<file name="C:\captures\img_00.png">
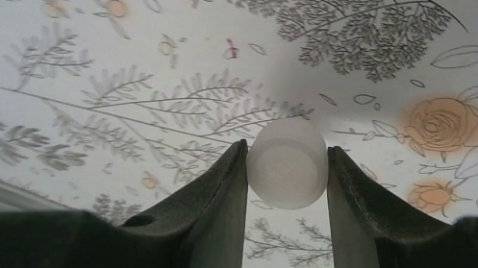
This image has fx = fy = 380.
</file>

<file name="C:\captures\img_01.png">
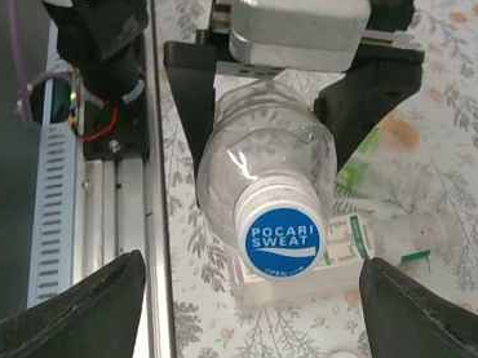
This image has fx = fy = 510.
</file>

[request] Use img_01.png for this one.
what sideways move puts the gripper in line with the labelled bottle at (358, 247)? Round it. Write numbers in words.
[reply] right by nine centimetres
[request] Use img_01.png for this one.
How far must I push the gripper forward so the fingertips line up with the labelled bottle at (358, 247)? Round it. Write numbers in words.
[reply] seventeen centimetres
